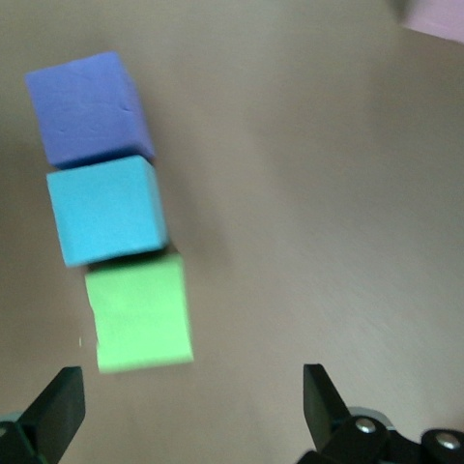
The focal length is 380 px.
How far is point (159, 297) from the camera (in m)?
0.239
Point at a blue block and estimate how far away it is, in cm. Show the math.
Pixel: (86, 103)
Edge pixels: (74, 61), (102, 160)
Span in pixels = √((102 − 74)² + (160 − 61)²) = 103 px
Physical span ≈ 6.5 cm
Distance from the camera = focal length × physical span ÷ span in pixels = 380 × 6.5 ÷ 103 = 24.0 cm
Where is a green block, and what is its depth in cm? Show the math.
Pixel: (137, 299)
Edge pixels: (94, 319), (185, 307)
Span in pixels = √((185 − 94)² + (319 − 307)²) = 92 px
Physical span ≈ 6.0 cm
Distance from the camera = focal length × physical span ÷ span in pixels = 380 × 6.0 ÷ 92 = 24.8 cm
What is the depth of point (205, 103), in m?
0.290
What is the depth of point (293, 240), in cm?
29.1
